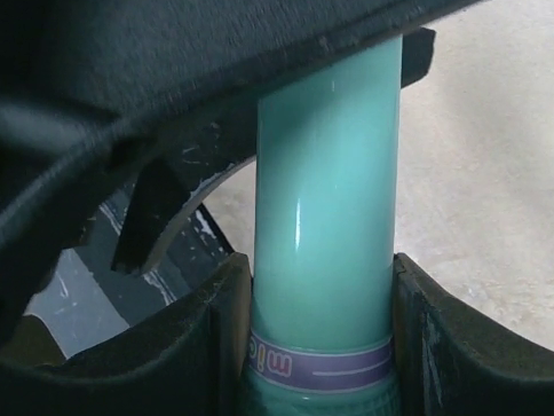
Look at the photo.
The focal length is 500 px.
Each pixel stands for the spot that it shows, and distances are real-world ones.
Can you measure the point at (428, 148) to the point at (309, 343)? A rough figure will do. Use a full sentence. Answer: distance from the point at (428, 148) to the point at (309, 343) is roughly 9 inches
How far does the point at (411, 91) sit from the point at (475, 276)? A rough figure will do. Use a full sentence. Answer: Going straight from the point at (475, 276) to the point at (411, 91) covers 5 inches.
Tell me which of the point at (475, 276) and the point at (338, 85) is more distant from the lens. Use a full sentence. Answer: Of the two, the point at (475, 276) and the point at (338, 85), the farther is the point at (475, 276).
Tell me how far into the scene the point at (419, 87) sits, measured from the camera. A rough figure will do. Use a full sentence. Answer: Relative to the camera, the point at (419, 87) sits at a depth of 12 inches.
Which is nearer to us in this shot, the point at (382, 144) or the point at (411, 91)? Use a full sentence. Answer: The nearer to the camera, of the point at (382, 144) and the point at (411, 91), is the point at (382, 144).
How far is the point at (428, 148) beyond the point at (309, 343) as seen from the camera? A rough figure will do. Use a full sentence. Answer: From the camera, the point at (428, 148) is more distant than the point at (309, 343) by 7 inches.
